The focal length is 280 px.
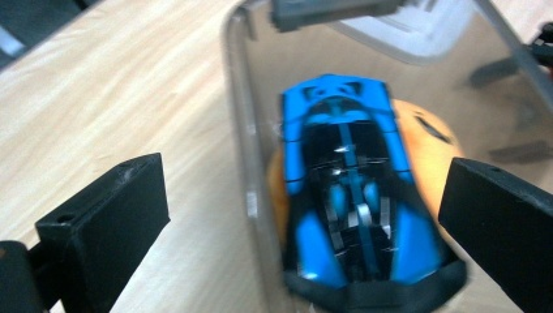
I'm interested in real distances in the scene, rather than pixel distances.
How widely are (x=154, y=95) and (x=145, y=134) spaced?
0.159 ft

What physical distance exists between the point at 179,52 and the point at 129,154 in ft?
0.45

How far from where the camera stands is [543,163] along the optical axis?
9.39 inches

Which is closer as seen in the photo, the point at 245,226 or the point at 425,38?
the point at 245,226

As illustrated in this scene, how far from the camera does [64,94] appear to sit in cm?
31.8

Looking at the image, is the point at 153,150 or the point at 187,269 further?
the point at 153,150

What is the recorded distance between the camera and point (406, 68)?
31.2 cm

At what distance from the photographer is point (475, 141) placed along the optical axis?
27.4 cm

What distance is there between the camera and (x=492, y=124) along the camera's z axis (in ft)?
0.92

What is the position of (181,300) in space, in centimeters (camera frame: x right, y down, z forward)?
(-7.7, 11.7, 22.9)

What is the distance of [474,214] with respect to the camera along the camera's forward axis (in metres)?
0.08

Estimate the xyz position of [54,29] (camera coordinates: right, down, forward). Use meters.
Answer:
(-0.994, -0.570, 1.255)

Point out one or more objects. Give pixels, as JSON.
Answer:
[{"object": "blue car", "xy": [352, 196]}, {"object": "container", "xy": [244, 131]}]

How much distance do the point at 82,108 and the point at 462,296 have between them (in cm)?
40.4

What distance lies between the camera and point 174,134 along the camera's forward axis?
0.29 metres

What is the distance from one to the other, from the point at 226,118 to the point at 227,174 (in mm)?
63

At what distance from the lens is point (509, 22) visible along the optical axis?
33.1 centimetres

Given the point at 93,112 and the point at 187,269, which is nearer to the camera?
the point at 187,269
